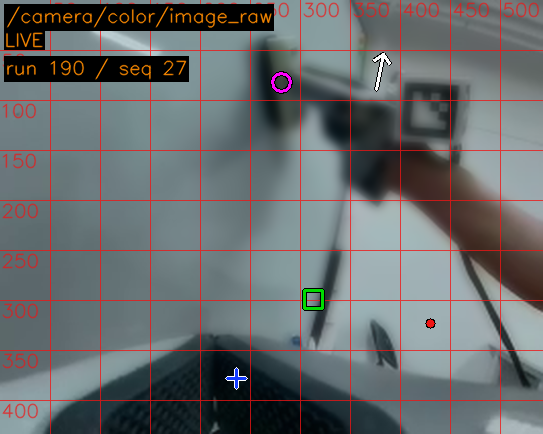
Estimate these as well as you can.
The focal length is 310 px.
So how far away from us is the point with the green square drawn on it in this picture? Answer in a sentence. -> Along the camera's viewing axis, the point with the green square drawn on it is 68 cm out.
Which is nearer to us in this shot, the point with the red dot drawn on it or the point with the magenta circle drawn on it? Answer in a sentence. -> Checking the point with the red dot drawn on it against the point with the magenta circle drawn on it, the one with less depth is the point with the magenta circle drawn on it.
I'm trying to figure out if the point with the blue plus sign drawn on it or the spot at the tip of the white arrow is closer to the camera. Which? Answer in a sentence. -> Of the point with the blue plus sign drawn on it and the spot at the tip of the white arrow, the lower depth value goes to the point with the blue plus sign drawn on it.
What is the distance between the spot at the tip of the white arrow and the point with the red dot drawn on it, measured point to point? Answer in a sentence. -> The vector from the spot at the tip of the white arrow to the point with the red dot drawn on it has a length of 199 cm.
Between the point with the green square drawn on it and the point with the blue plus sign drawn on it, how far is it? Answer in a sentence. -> Measured point to point, the point with the blue plus sign drawn on it and the point with the green square drawn on it are 61 cm apart.
